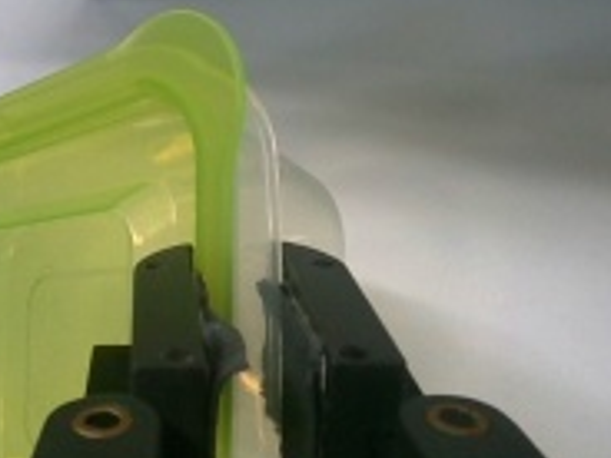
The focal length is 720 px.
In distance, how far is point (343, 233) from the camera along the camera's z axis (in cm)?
19.7

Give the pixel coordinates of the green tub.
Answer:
(18, 316)

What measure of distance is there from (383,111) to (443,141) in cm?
2.3

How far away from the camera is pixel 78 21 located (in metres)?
0.349

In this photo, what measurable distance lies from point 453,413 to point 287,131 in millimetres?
159

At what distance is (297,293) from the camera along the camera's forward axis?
95 mm

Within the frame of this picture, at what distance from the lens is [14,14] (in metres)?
0.412

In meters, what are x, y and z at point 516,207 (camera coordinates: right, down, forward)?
(0.045, -0.004, 0.170)

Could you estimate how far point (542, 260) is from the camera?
162 millimetres

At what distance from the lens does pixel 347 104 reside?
21.4 centimetres

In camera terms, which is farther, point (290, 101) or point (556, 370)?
point (290, 101)

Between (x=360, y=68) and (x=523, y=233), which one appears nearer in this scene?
(x=523, y=233)

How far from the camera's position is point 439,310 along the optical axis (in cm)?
17.2

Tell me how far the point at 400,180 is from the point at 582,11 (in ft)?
0.179

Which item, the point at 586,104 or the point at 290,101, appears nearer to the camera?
the point at 586,104

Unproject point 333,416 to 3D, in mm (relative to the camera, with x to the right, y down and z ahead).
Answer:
(3, 20, 78)

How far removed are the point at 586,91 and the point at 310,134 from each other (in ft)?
0.250

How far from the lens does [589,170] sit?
0.163 meters
